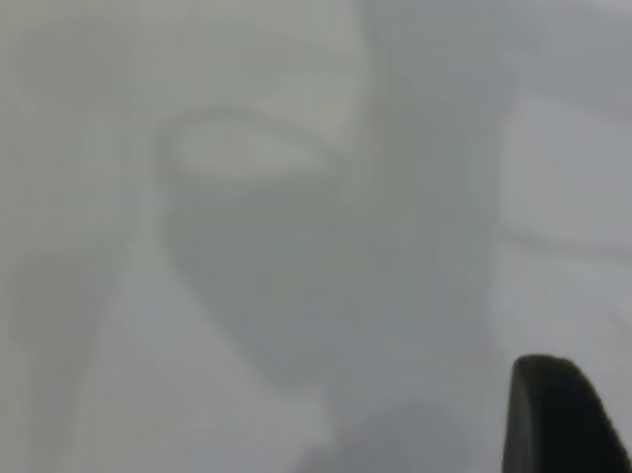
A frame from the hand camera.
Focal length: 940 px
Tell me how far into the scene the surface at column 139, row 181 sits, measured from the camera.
The camera is 27.5 cm from the surface at column 139, row 181.
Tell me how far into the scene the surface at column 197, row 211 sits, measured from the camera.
The camera is 27.6 cm from the surface at column 197, row 211.
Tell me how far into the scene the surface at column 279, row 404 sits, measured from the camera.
The camera is 26.2 cm from the surface at column 279, row 404.
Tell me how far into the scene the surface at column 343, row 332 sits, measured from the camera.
The camera is 27.2 cm from the surface at column 343, row 332.
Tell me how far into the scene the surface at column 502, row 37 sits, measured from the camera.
The camera is 29.9 cm from the surface at column 502, row 37.
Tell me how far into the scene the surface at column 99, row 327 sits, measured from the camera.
The camera is 25.8 cm from the surface at column 99, row 327.
